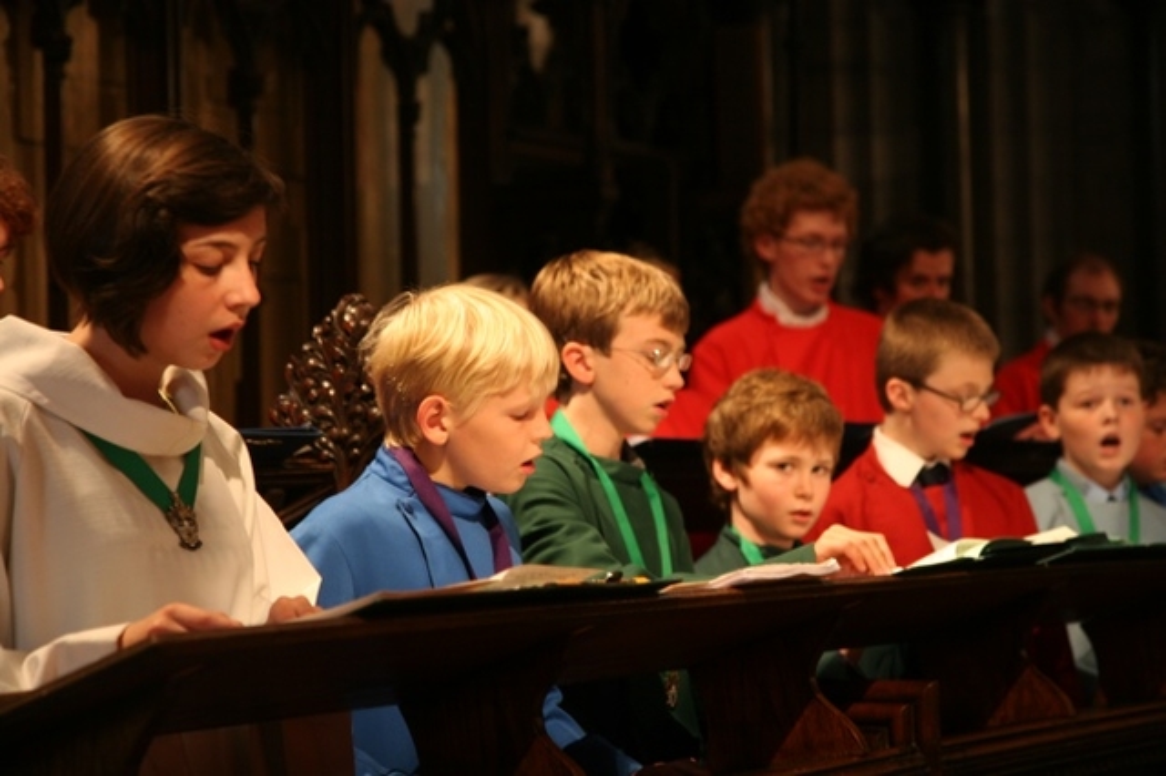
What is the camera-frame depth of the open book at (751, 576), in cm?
539.8
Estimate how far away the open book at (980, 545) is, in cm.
643.0
